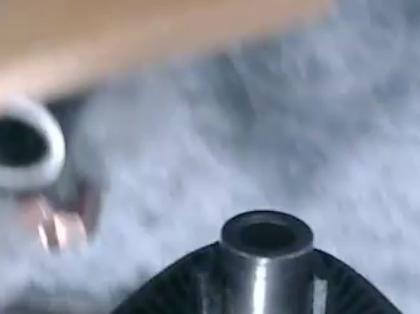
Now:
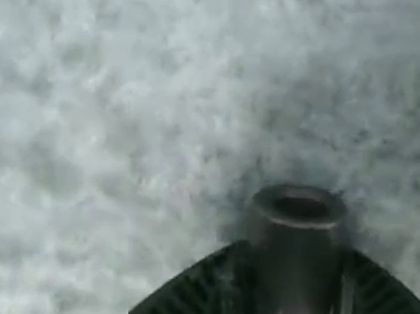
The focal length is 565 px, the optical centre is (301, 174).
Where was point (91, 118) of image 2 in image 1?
out of view
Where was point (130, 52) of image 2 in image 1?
out of view
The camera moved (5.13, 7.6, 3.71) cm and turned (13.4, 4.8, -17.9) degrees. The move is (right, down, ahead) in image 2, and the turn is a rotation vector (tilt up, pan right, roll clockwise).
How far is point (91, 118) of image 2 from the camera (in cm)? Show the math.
Same point in image 1: out of view, so can't triangulate
Depth ≈ 11.1 cm
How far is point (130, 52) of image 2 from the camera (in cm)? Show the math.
Same point in image 1: out of view, so can't triangulate
Depth ≈ 10.6 cm
